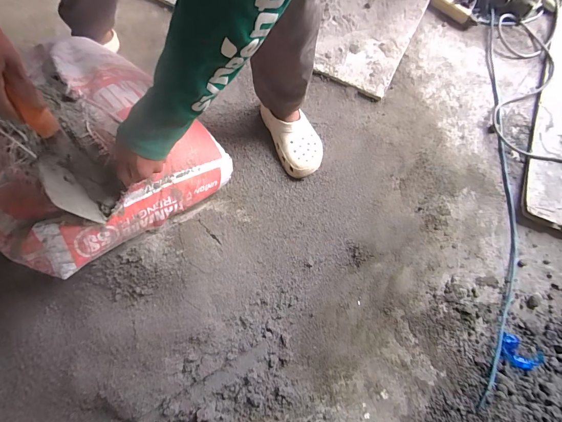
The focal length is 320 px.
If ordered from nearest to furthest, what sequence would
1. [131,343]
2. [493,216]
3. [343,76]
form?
[131,343] → [493,216] → [343,76]

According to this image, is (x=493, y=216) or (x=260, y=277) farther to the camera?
(x=493, y=216)

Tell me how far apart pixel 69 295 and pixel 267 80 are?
23.75 inches

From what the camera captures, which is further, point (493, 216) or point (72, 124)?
point (493, 216)

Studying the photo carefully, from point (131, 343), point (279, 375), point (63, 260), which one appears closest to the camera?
point (63, 260)

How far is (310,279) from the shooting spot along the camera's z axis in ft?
2.507

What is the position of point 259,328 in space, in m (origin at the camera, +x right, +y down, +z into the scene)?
(-0.049, 0.263, 0.707)

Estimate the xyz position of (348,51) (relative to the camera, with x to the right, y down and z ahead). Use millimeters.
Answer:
(200, -470, 934)

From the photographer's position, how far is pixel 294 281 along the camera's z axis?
0.756 m

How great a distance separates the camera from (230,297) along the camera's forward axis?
2.190 feet

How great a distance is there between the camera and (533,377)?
0.691 meters

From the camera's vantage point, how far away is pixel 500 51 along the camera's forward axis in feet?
3.200

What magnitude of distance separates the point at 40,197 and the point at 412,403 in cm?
83.1

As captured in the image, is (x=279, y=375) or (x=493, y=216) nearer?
(x=279, y=375)

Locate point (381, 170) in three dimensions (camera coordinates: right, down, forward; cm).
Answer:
(27.3, -10.9, 85.8)

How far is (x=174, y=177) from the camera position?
1.917 feet

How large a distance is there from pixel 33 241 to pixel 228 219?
34.7cm

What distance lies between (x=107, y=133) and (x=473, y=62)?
1034 mm

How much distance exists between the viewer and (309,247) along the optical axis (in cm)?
78.0

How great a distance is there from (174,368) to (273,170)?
1.632 ft

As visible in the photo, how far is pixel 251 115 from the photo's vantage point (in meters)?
0.881

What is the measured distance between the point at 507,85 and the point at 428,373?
33.46 inches

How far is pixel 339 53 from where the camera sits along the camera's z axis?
0.935 m
